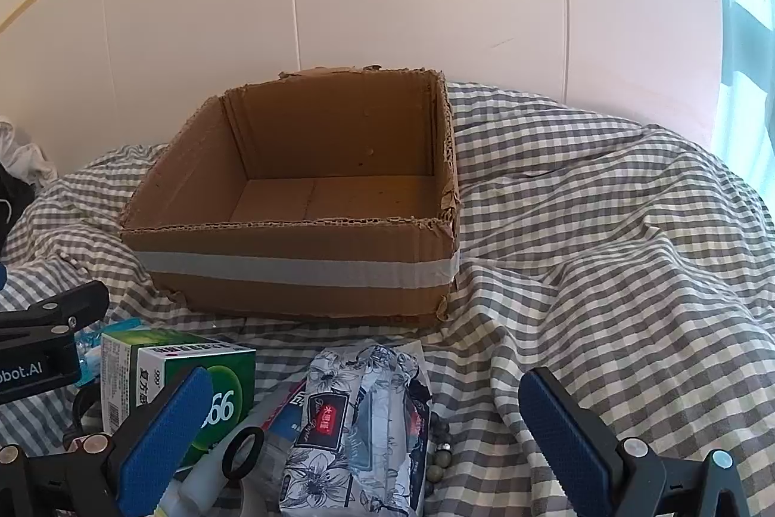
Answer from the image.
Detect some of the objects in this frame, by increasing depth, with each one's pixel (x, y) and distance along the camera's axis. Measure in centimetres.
1. cardboard box: [137, 364], 18.1 cm
2. black ring: [88, 395], 21.7 cm
3. cardboard box: [319, 192], 46.0 cm

